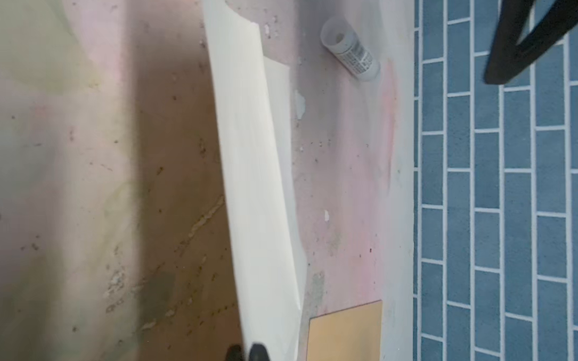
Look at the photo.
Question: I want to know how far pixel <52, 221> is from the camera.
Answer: ~11.4 centimeters

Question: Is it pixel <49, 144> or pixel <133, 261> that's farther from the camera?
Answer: pixel <133, 261>

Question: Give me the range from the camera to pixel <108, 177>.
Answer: ~13.2 centimeters

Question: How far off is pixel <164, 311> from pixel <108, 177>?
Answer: ~6.4 centimeters

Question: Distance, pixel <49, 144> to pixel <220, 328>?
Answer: ~12.9 centimeters

